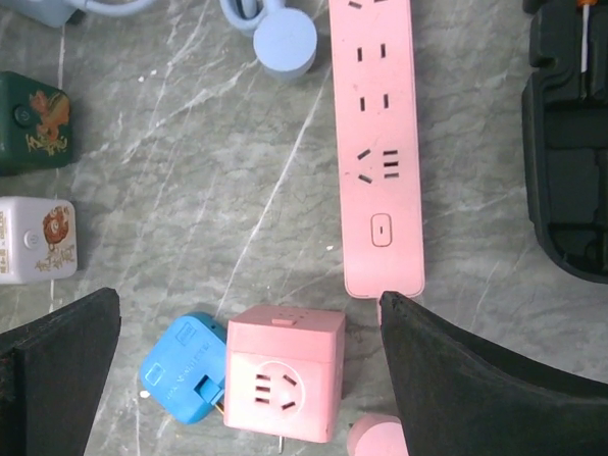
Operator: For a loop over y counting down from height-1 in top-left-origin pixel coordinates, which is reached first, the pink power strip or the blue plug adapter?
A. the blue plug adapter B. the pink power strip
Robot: A
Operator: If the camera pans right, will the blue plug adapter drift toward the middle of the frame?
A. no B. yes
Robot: A
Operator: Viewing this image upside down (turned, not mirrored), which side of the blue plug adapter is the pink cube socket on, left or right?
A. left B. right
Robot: A
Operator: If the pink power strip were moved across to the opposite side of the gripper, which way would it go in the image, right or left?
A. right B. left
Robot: B
